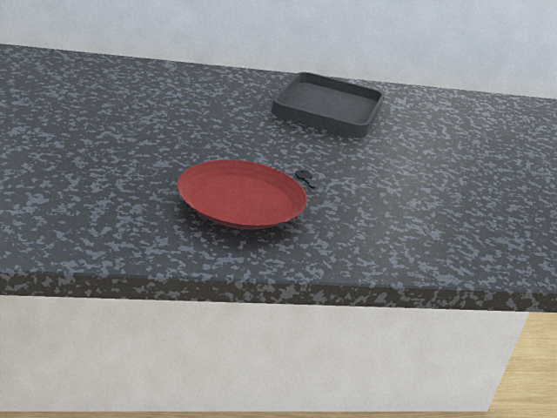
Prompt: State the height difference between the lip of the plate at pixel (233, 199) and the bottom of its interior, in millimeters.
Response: 14

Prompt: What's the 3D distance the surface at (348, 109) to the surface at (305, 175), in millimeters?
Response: 264

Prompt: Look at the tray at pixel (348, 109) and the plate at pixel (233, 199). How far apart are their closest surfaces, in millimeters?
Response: 200

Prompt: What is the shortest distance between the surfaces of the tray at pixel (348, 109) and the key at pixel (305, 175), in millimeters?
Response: 153

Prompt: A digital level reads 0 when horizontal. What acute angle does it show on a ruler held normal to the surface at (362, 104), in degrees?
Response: 90

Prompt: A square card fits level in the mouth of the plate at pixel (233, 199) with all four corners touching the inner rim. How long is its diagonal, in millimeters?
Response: 149

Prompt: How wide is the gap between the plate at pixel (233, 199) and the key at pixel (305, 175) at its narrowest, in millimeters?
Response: 34

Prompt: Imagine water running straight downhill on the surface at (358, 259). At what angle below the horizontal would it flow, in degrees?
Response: 0

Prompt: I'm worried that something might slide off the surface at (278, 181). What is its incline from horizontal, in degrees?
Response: 41

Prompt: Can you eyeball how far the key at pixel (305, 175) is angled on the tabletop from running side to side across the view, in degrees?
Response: 69

